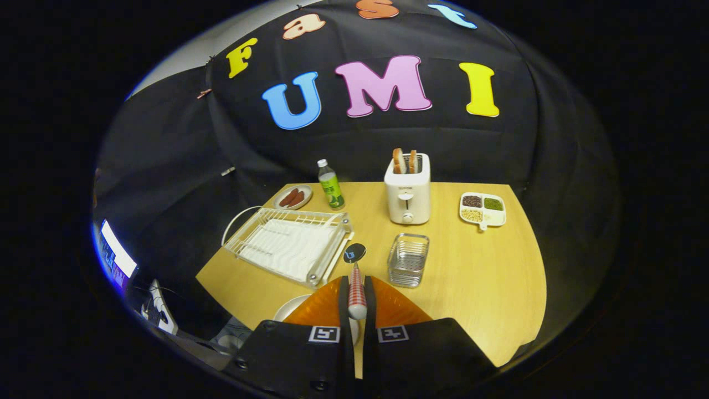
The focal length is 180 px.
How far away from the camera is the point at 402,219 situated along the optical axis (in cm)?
49.9

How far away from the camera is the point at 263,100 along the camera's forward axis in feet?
2.243

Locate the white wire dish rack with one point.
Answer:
[288,244]

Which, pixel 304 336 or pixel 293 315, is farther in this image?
pixel 293 315

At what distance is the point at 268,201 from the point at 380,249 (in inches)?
27.04

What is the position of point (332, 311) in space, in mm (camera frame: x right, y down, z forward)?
(-15, 68, 87)

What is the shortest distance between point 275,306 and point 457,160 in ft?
2.855

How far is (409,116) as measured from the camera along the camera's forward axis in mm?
607

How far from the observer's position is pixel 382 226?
525mm

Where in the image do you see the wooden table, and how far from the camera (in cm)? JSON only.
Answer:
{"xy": [471, 271], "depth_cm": 32.7}

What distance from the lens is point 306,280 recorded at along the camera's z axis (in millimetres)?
323

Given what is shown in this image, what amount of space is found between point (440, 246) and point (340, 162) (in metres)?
0.617

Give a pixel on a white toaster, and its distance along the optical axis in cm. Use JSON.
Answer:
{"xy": [407, 191], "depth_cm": 43.8}

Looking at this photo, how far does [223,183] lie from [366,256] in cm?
109.2

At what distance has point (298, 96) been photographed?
0.642 metres

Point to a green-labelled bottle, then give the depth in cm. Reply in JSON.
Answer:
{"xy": [330, 184], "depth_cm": 59.1}

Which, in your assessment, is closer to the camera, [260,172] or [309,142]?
[309,142]

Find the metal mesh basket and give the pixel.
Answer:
[408,259]

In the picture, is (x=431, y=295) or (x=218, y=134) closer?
(x=431, y=295)

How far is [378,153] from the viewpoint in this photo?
748mm

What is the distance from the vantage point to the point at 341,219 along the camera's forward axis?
489 millimetres

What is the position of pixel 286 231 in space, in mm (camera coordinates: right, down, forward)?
(-258, 102, 599)

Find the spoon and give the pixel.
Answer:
[355,277]
